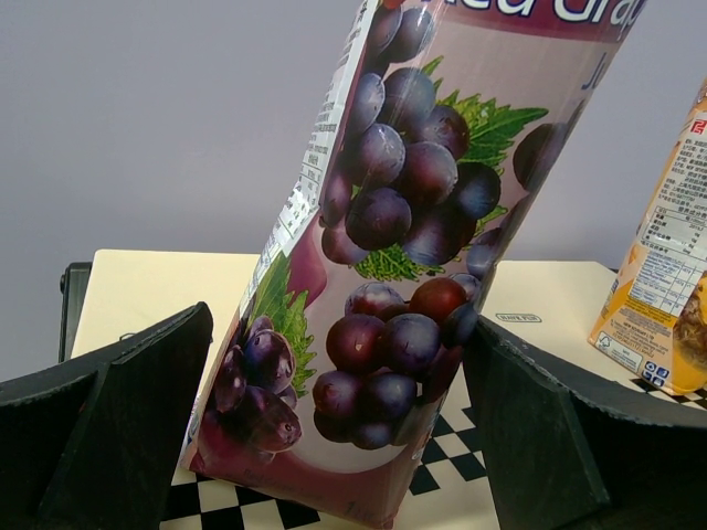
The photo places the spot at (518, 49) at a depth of 8.4 centimeters.
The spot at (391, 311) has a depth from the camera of 10.4 centimeters.
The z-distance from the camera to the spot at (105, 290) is 22.5 centimeters.
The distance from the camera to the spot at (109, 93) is 27.0 centimeters.
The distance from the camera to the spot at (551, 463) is 8.0 centimeters.
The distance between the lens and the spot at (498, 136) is 9.1 centimeters.
